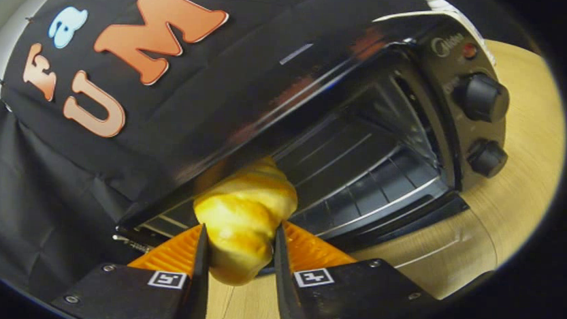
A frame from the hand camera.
The depth of the croissant-shaped roll at (244, 219) is 122 millimeters.
Of the surface at (316, 10) and the surface at (159, 277), the one sitting further away is the surface at (316, 10).
The depth of the surface at (88, 189) is 796 millimeters.
The camera sees the surface at (225, 48) at a depth of 547 millimeters.
The surface at (128, 270) is at a depth of 61 millimeters.
From the camera's viewpoint, the closer of the surface at (386, 4) and the surface at (229, 298) is the surface at (229, 298).
